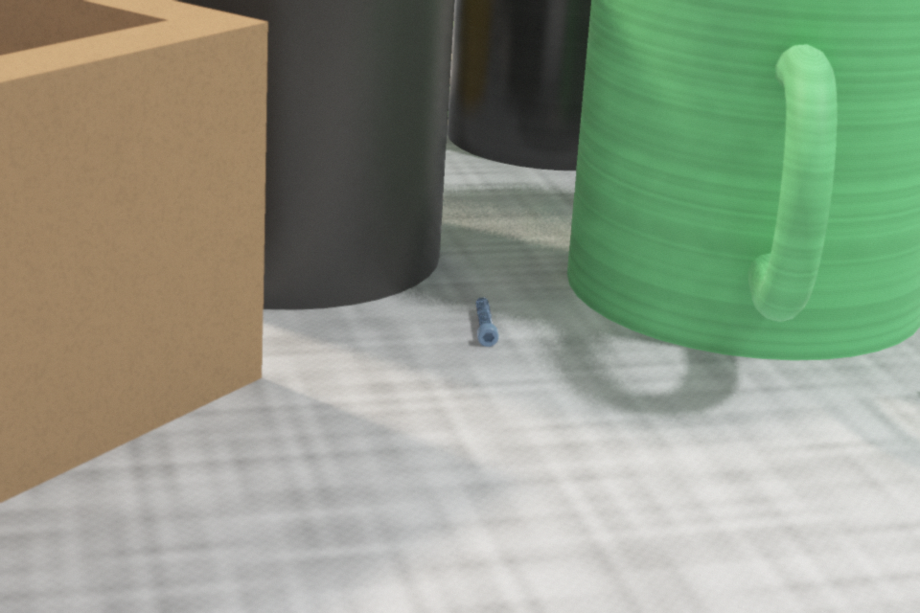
- the mug at (720, 171) ↔ the bolt at (486, 324) distance: 6.1 centimeters.
- less depth (the spot at pixel (116, 465) vs the mug at (720, 171)): The spot at pixel (116, 465).
- the spot at pixel (96, 239) distance to camera: 29.4 centimeters.
- the spot at pixel (365, 202) depth value: 37.7 centimeters.
- the bolt at (486, 324) depth from viewpoint: 36.8 centimeters.
- the spot at pixel (96, 239)–the spot at pixel (721, 337) distance: 14.6 centimeters.
- the spot at pixel (224, 237) distance from viewpoint: 32.3 centimeters.
- viewer distance to the spot at pixel (437, 220): 40.5 centimeters.
